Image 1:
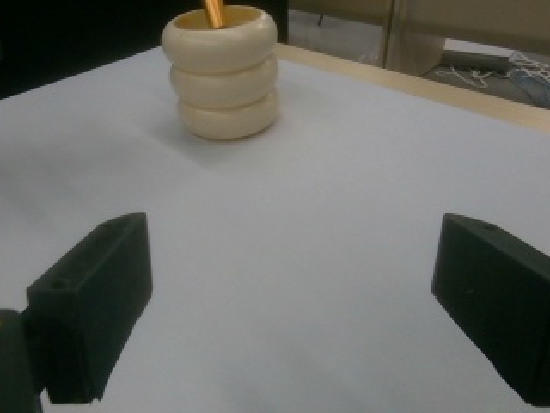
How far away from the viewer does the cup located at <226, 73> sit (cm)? 31.4
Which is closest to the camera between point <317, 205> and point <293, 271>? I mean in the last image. point <293, 271>
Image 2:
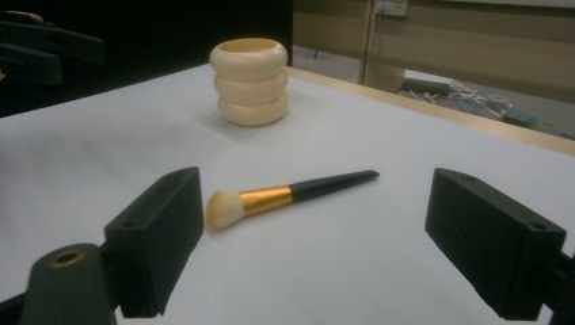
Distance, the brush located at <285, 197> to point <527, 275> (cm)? 21.4
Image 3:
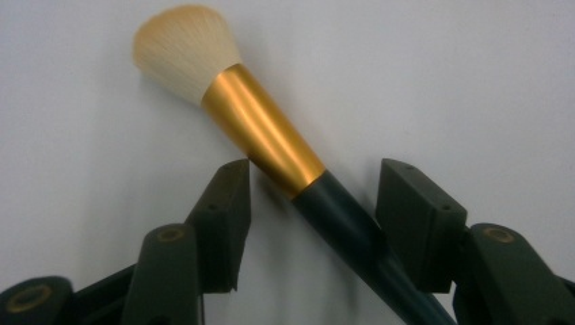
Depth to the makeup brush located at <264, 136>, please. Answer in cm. 8.5
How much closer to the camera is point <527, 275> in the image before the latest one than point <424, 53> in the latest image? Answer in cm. 5.4
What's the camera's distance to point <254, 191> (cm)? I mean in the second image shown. 27.1
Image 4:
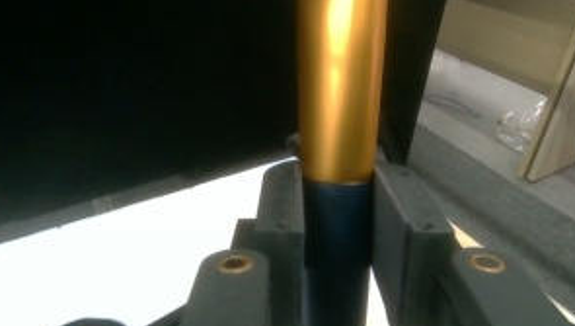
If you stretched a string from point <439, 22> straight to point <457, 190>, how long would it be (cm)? 67.3
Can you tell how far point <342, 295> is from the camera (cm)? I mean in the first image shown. 22.4
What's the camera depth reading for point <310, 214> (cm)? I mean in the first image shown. 27.8
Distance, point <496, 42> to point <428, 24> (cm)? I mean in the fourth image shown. 60.0
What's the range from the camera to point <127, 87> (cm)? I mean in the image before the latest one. 11.8
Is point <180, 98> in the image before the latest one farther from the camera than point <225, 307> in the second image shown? No
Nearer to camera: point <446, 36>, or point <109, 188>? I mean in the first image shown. point <109, 188>
